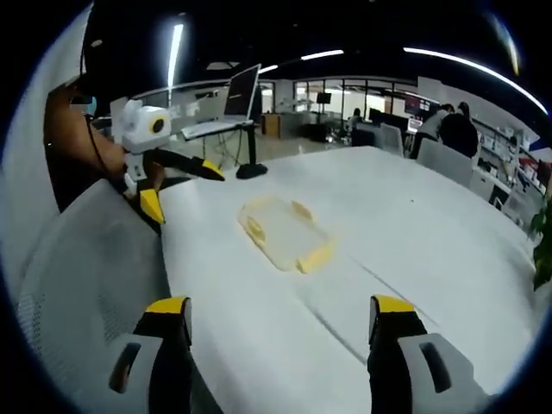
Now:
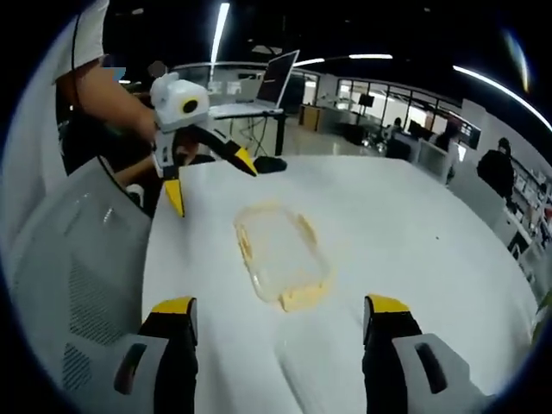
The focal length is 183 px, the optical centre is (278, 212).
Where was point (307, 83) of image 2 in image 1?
[263, 92]
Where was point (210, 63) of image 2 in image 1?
[167, 88]
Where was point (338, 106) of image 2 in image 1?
[297, 109]
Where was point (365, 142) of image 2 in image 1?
[329, 139]
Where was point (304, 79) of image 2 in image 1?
[260, 89]
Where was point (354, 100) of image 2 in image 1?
[311, 100]
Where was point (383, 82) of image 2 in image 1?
[337, 77]
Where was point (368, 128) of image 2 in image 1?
[330, 125]
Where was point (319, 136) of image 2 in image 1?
[284, 142]
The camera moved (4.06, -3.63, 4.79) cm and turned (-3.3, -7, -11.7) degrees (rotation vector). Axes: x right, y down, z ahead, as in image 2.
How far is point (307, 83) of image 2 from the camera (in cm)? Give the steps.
In image 1: (263, 92)
Lens distortion: too large to triangulate
Depth ≈ 465.1 cm
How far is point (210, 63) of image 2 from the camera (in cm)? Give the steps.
In image 1: (167, 88)
Lens distortion: too large to triangulate
Depth ≈ 379.5 cm
